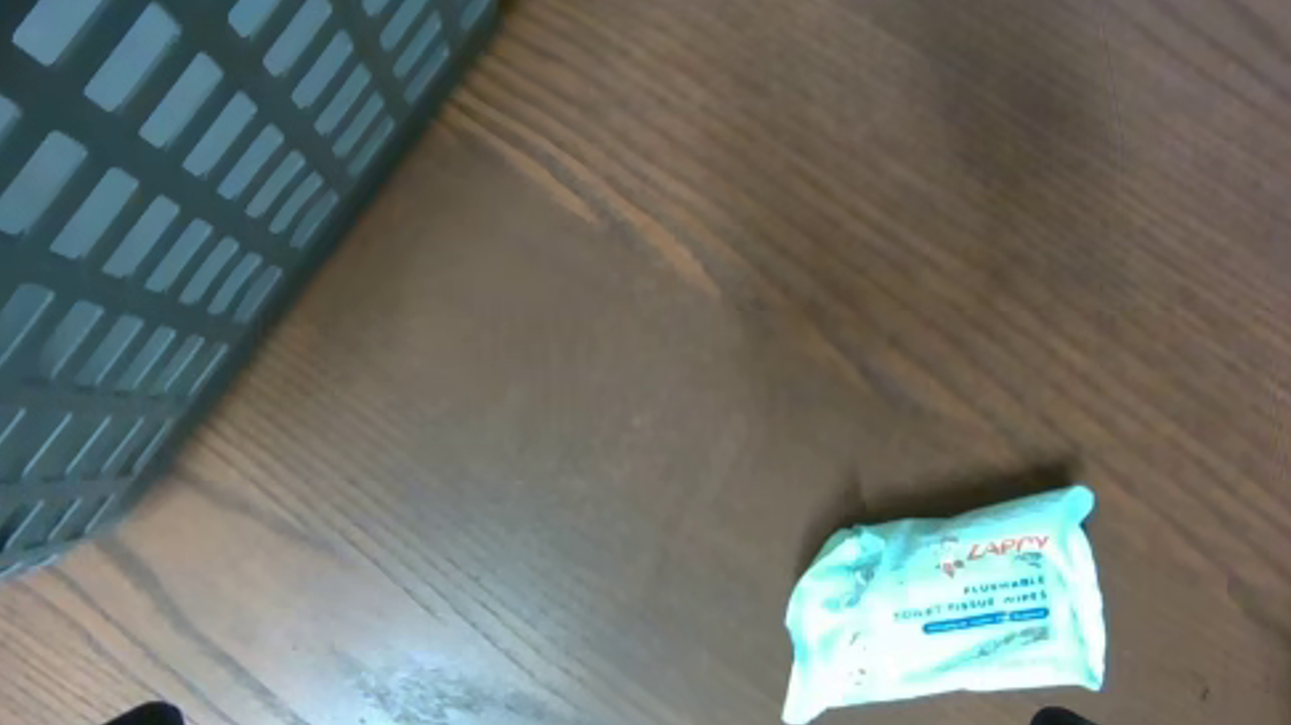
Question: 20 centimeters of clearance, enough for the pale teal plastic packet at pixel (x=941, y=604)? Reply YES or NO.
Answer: YES

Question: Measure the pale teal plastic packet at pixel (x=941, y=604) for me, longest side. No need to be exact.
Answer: 12 centimeters end to end.

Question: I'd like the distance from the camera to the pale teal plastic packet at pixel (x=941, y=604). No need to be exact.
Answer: It's roughly 34 centimeters from the lens.

